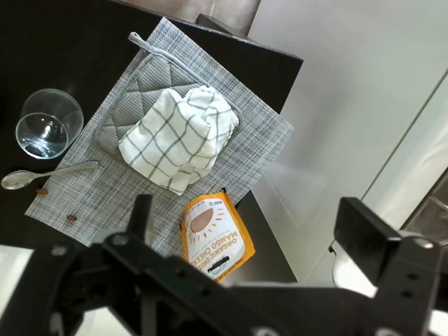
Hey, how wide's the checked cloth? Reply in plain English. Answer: The width of the checked cloth is 18.5 cm.
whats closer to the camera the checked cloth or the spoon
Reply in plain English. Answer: The nearer to the camera, of the checked cloth and the spoon, is the checked cloth.
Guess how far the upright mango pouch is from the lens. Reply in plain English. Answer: The scene depth at the upright mango pouch is 58.0 cm.
